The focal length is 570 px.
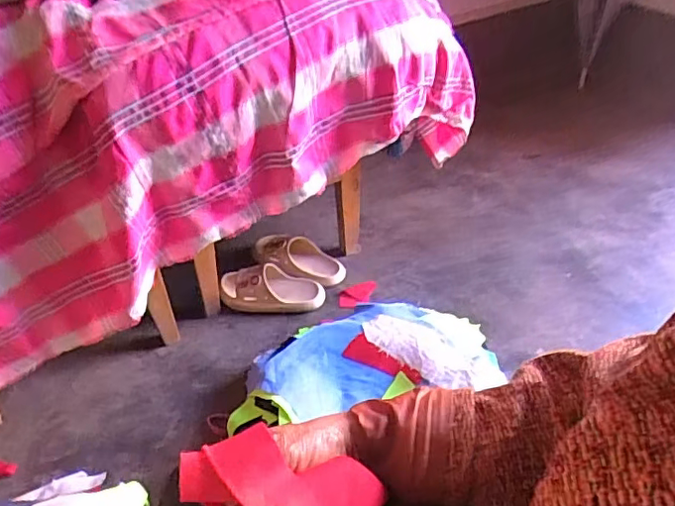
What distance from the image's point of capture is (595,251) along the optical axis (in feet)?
4.267

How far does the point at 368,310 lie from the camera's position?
107.4 cm

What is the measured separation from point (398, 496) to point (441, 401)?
0.250 feet

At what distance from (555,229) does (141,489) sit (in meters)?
1.133

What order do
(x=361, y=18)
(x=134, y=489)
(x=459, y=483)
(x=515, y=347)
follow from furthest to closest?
(x=515, y=347), (x=361, y=18), (x=134, y=489), (x=459, y=483)

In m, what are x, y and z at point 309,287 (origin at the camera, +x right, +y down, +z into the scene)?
(-0.059, 0.073, 1.197)

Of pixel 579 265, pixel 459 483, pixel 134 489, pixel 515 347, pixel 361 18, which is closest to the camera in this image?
pixel 459 483

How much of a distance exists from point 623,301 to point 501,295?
9.41 inches

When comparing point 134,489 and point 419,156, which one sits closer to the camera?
point 134,489

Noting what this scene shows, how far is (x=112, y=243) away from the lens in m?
0.813

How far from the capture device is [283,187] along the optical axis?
0.904 meters

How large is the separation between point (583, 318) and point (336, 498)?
91.5 cm

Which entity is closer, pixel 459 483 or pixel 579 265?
pixel 459 483

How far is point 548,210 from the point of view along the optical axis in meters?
1.399

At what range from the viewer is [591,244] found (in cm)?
131.3

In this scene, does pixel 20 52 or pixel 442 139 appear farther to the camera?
pixel 442 139

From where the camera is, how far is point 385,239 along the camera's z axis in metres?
1.354

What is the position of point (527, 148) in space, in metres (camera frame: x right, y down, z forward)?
(0.522, -0.289, 1.612)

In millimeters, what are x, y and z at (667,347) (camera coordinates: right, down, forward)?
(154, 44, 277)

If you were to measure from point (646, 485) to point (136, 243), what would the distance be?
2.370 feet

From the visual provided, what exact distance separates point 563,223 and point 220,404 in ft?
2.907

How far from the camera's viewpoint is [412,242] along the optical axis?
4.398ft

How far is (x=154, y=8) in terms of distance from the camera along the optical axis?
2.546 ft
